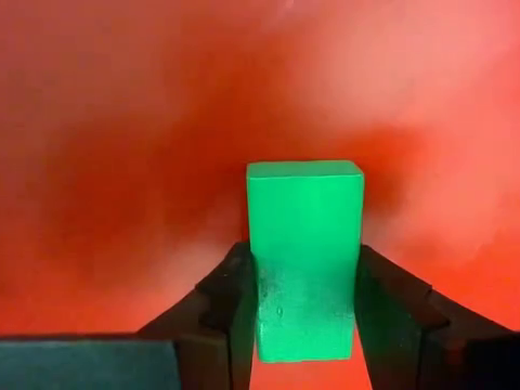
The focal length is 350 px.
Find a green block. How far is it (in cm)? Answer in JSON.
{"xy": [304, 193], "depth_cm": 9.3}
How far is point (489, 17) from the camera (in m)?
0.103
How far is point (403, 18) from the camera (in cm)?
10.0
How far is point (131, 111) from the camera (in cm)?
10.0
